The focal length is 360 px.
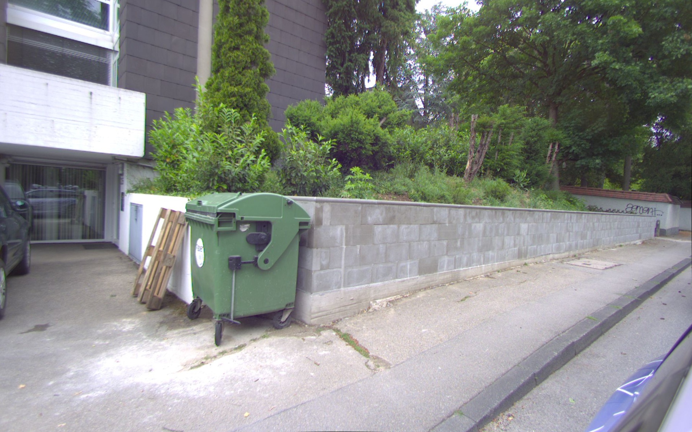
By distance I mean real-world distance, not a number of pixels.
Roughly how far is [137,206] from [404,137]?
7.17 metres

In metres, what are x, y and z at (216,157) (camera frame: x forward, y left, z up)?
(4.80, 1.68, 0.71)

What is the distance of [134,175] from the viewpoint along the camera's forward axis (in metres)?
8.00

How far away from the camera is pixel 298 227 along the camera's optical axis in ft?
12.4

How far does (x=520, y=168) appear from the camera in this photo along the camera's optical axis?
44.9 ft

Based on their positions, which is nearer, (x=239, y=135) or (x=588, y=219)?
(x=239, y=135)

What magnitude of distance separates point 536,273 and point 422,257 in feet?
10.2

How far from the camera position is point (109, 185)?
382 inches

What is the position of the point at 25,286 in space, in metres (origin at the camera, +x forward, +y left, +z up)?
(5.19, 4.58, -1.04)

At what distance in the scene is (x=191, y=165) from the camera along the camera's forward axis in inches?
184

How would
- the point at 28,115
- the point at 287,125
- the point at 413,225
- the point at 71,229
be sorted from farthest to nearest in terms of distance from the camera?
the point at 71,229
the point at 28,115
the point at 287,125
the point at 413,225

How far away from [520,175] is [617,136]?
676 cm

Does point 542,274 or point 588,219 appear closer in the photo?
point 542,274

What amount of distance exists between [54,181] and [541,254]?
1207 centimetres

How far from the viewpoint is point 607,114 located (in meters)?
16.7

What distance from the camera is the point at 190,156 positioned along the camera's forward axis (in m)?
4.69

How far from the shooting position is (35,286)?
515 cm

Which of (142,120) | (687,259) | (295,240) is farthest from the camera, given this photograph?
(687,259)

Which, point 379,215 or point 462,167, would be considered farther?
point 462,167

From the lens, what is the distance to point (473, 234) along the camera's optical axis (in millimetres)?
6293

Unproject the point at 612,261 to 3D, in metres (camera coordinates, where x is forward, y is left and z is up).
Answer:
(8.94, -6.78, -1.18)

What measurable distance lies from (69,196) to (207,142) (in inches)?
278

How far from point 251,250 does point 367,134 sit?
406 centimetres
